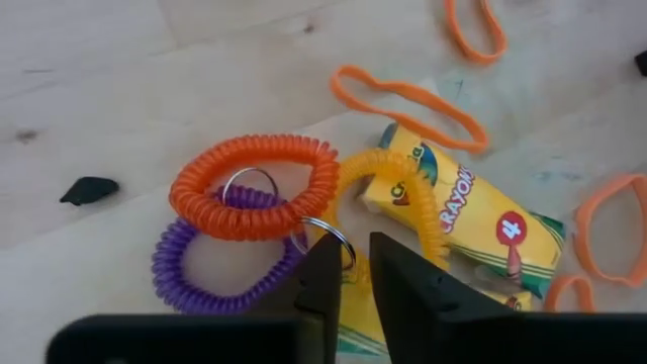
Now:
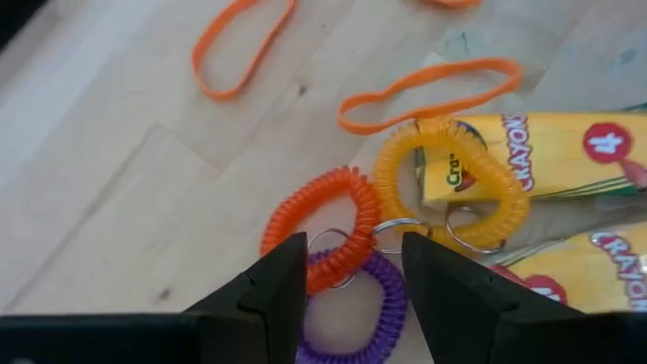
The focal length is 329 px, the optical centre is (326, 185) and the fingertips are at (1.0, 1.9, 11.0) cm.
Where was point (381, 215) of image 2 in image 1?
[329, 201]
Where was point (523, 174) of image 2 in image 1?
[448, 219]
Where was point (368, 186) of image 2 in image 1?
[333, 165]
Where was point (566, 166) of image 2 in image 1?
[479, 230]
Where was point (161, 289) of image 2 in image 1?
[24, 128]
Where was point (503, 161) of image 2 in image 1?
[442, 200]
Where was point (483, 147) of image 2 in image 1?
[433, 180]
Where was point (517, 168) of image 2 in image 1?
[447, 211]
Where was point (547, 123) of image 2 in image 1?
[485, 191]
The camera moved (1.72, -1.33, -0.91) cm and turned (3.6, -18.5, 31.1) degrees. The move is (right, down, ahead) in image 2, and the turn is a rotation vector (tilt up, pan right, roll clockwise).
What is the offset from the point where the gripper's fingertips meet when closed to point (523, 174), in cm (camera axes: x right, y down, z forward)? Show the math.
Match in image 1: (448, 219)
Lens distortion: small
With the camera's turn undone = (448, 219) rotated by (-3.6, 18.5, -31.1) degrees = (592, 134)
Shift in x = 592 − 523 = 69 px
Pixels from centre = 592 − 326 = 266 px
Depth = (focal length × move right − pixels from centre × move ahead) / shift = (329 × 1.72 − 266 × (-0.91)) / 69 = (565.88 − (-242.06)) / 69 = 807.94 / 69 = 11.7 cm
Right of the camera = (x − centre x) × depth / focal length = (523 − 326) × 11.7 / 329 = 7.0 cm
Down from the camera = (y − centre y) × depth / focal length = (174 − 185) × 11.7 / 329 = -0.4 cm
From the fingertips = (right, down, depth) − fingertips = (7.0, -0.4, 11.7) − (1.0, 1.9, 11.0) = (6.0, -2.3, 0.7) cm
Is that point where the fingertips would close? no
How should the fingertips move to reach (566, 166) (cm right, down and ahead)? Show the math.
Match in image 1: (479, 230)
Lens distortion: small
With the camera's turn undone = (479, 230) rotated by (-3.6, 18.5, -31.1) degrees = (641, 123)
Shift in x = 641 − 566 = 75 px
Pixels from centre = 641 − 326 = 315 px
Depth = (focal length × move right − pixels from centre × move ahead) / shift = (329 × 1.72 − 315 × (-0.91)) / 75 = (565.88 − (-286.65)) / 75 = 852.53 / 75 = 11.4 cm
Right of the camera ≈ 8.5 cm
Down from the camera ≈ -0.7 cm
From the fingertips = (right, down, depth) − fingertips = (8.5, -0.7, 11.4) − (1.0, 1.9, 11.0) = (7.5, -2.6, 0.4) cm
Is that point where the fingertips would close? no
